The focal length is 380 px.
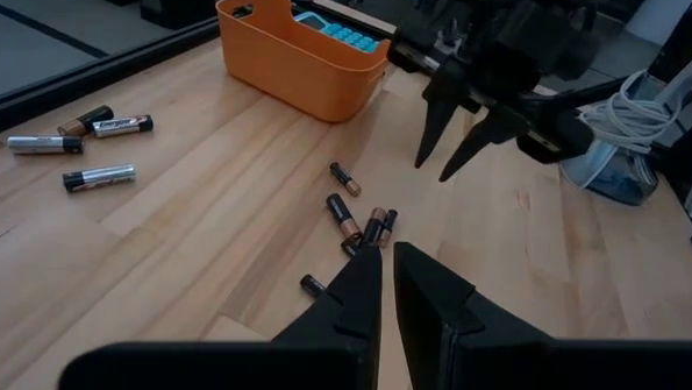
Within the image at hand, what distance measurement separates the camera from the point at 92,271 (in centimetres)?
25.4

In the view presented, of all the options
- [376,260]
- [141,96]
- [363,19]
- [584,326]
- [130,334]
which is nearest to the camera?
[376,260]

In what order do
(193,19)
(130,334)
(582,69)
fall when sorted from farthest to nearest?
(193,19), (582,69), (130,334)

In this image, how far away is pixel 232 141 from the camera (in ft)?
1.278

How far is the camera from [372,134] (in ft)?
1.530

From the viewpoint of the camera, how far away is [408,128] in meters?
0.501

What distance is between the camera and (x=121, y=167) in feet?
1.022

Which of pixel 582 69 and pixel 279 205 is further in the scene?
pixel 279 205

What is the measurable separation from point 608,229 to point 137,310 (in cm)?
50.0

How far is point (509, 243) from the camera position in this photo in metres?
0.385

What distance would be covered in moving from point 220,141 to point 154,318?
19.5 cm

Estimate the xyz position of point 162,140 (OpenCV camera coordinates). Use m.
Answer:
(-0.178, -0.053, 0.364)

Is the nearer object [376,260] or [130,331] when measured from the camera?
[376,260]

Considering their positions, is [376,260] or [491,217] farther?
[491,217]

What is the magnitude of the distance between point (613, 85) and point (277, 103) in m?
0.489

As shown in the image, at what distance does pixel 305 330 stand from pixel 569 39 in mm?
282

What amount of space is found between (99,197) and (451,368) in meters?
0.321

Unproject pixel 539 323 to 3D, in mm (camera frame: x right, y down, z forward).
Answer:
(166, 110, 320)

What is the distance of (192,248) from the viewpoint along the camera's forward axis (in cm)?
28.7

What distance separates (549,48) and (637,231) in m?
0.339

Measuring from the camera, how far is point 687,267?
0.436 m

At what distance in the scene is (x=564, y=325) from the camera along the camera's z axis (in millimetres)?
325

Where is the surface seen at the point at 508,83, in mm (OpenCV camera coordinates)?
(133, -91, 306)
